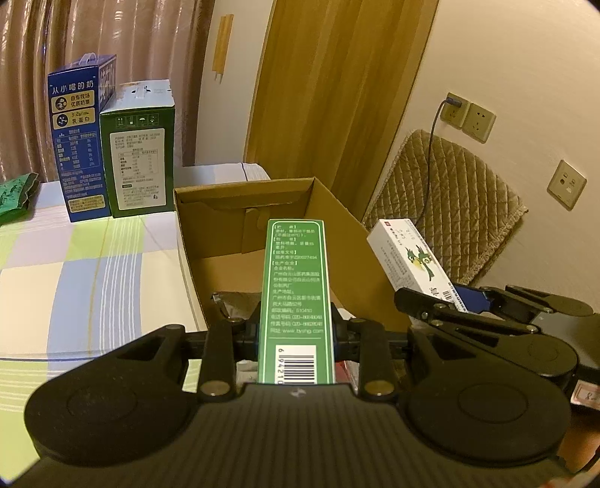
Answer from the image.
Input: What is the Euclidean distance between the green carton at (x=295, y=285) and the open cardboard box at (x=330, y=210)?
Output: 29.0 cm
Input: How far is the spot at pixel (x=214, y=111) located from the spot at pixel (x=518, y=321)?
Output: 107.3 cm
Input: Ranking the open cardboard box at (x=330, y=210) and the spot at pixel (x=214, y=111) by distance from the camera, which comes out farther?
Output: The spot at pixel (x=214, y=111)
Input: For this image, is the camera closer to the green carton at (x=295, y=285) or not, when compared with the spot at pixel (x=281, y=150)? True or false?
Output: True
Input: Where along the depth axis is the spot at pixel (x=152, y=214), counting from the camera?
Output: 47.2 cm
